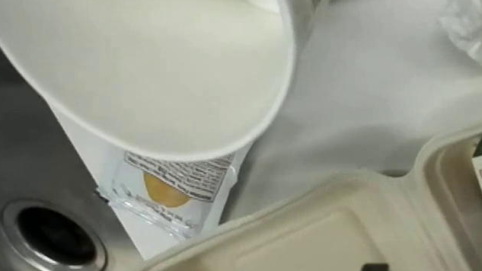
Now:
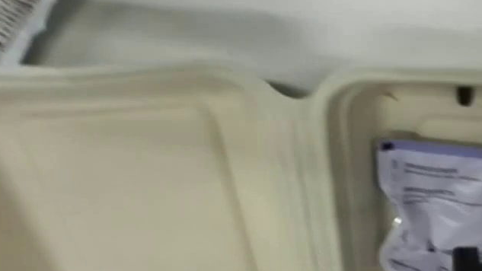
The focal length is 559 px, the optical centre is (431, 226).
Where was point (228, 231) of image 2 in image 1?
out of view
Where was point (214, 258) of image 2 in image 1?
out of view
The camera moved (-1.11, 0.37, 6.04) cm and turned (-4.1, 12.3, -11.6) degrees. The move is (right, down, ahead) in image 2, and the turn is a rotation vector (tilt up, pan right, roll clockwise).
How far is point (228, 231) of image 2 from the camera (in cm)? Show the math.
Same point in image 1: out of view, so can't triangulate
Depth ≈ 27.0 cm
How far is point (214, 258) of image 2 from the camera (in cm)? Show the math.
Same point in image 1: out of view, so can't triangulate
Depth ≈ 27.9 cm
